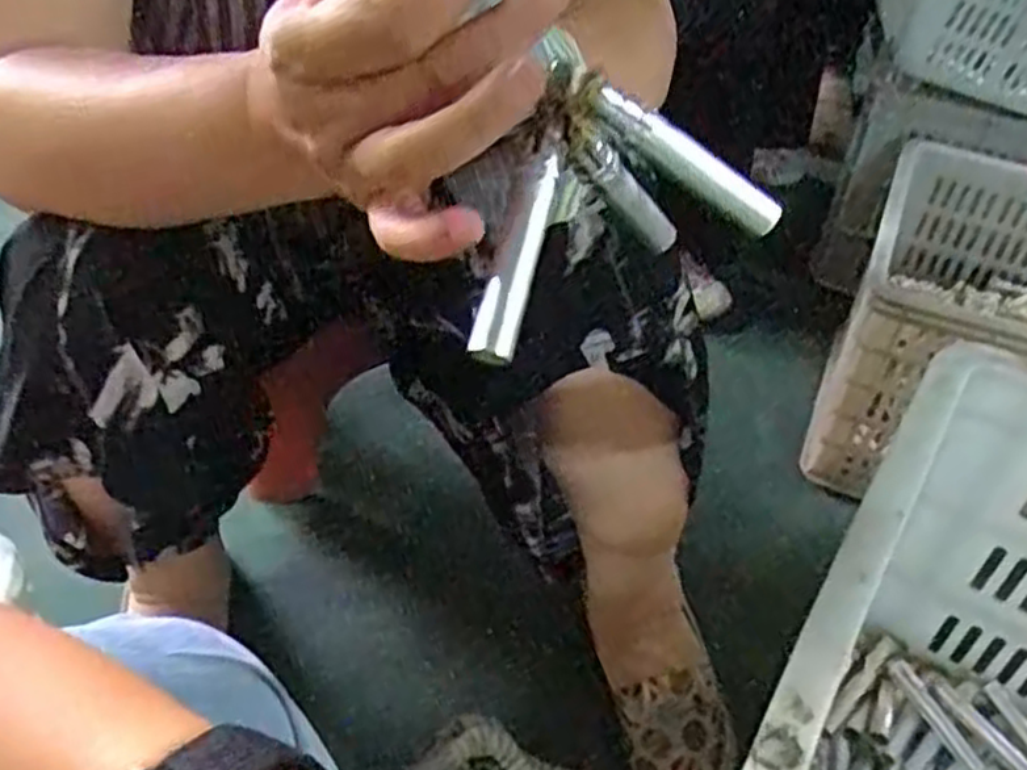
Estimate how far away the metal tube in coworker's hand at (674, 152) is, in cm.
31.6
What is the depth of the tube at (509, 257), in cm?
30.0
